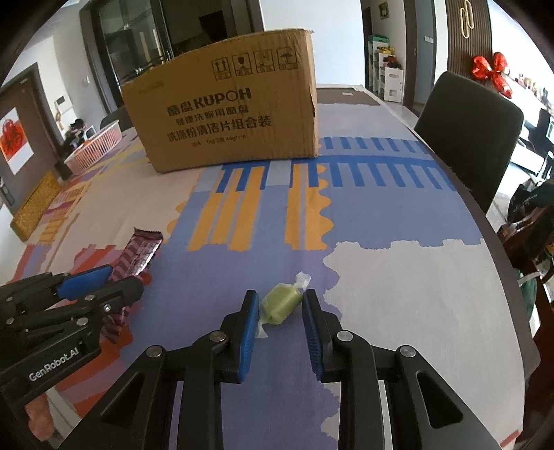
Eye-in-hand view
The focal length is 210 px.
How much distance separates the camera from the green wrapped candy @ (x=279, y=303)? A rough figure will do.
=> 11 centimeters, roughly.
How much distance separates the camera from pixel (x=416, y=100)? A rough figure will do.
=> 227 centimeters, roughly.
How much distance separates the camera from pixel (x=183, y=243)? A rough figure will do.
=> 18 centimeters, roughly.
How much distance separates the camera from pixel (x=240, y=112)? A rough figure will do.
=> 19 centimeters, roughly.
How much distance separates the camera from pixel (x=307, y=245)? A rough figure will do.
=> 16 centimeters, roughly.
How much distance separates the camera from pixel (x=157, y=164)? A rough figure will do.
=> 25 centimeters, roughly.
